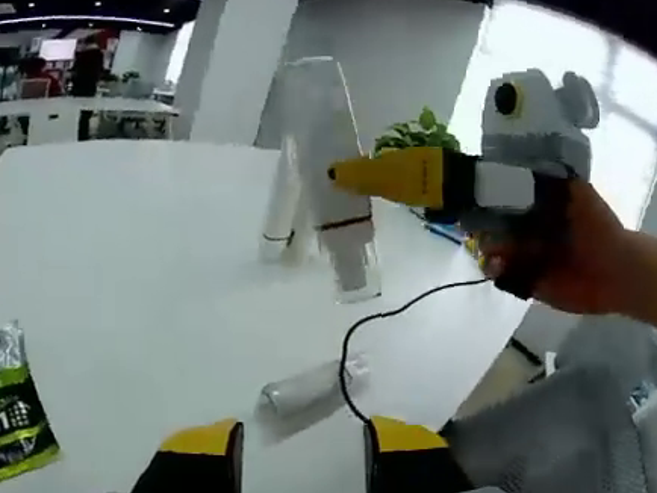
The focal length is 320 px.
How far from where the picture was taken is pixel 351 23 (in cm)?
289.3

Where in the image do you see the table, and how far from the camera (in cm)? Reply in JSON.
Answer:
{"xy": [133, 269], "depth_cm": 33.1}

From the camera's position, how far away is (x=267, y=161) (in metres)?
1.120

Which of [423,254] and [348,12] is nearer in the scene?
[423,254]

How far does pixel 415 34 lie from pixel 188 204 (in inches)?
118.08

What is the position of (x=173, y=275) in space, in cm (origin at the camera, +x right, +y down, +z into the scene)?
(-18.7, 3.4, 35.4)

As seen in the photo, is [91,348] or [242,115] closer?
[91,348]

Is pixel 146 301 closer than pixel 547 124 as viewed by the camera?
No

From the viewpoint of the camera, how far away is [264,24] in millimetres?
2482

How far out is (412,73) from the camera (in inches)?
102.35

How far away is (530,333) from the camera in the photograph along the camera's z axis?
6.129ft

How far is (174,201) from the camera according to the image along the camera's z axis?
548mm

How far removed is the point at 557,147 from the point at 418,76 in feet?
9.696

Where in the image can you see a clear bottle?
[311,387]

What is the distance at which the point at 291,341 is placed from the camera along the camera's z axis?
0.329 meters

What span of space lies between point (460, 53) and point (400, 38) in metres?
0.640

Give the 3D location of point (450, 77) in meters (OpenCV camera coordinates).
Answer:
(1.095, -1.495, 2.398)

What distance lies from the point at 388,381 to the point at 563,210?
0.822ft

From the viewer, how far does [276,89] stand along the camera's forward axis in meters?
3.541
